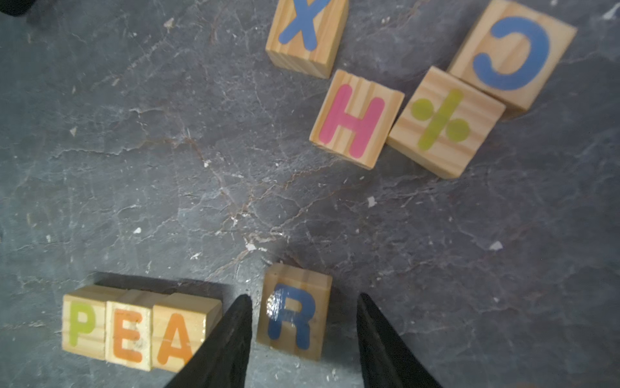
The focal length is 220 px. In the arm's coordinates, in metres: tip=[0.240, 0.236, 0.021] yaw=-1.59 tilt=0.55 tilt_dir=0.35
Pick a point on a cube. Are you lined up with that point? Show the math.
Cube: at (515, 45)
Where the gripper would land: (306, 311)
Offset right in the picture ~ 0.078 m
Offset up in the picture ~ 0.100 m
Picture right, in the arm's axes = (cos(yaw), sin(yaw)) = (cos(-1.59), sin(-1.59)) = (-0.019, -1.000)
Picture up, in the arm's axes = (-sin(yaw), cos(yaw)) = (1.000, -0.019)
Move = offset right * picture right + offset up * picture up = 0.078 * (-0.019, -1.000) + 0.100 * (1.000, -0.019) = (0.099, -0.080) m
Target = tip + move = (0.240, 0.236) + (0.099, -0.080) = (0.339, 0.156) m
Distance to move = sqrt(0.099**2 + (-0.080)**2) = 0.127 m
Lined up (within 0.02 m)? 0.127 >= 0.02, so no
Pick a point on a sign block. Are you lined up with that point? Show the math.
Sign block: at (449, 117)
Where the gripper would land: (306, 311)
Offset right in the picture ~ 0.056 m
Offset up in the picture ~ 0.076 m
Picture right, in the arm's axes = (cos(yaw), sin(yaw)) = (cos(-1.59), sin(-1.59)) = (-0.019, -1.000)
Picture up, in the arm's axes = (-sin(yaw), cos(yaw)) = (1.000, -0.019)
Move = offset right * picture right + offset up * picture up = 0.056 * (-0.019, -1.000) + 0.076 * (1.000, -0.019) = (0.075, -0.057) m
Target = tip + move = (0.240, 0.236) + (0.075, -0.057) = (0.315, 0.179) m
Distance to move = sqrt(0.075**2 + (-0.057)**2) = 0.094 m
Lined up (within 0.02 m)? 0.094 >= 0.02, so no
